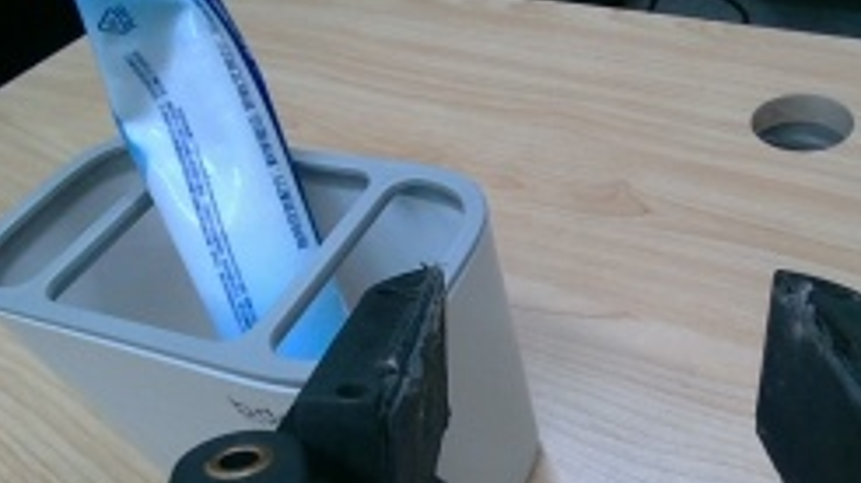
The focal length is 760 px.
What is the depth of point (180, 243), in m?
0.22
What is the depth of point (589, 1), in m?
1.70
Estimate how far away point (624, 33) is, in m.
0.47
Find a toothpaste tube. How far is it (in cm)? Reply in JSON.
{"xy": [183, 82], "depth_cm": 20.4}
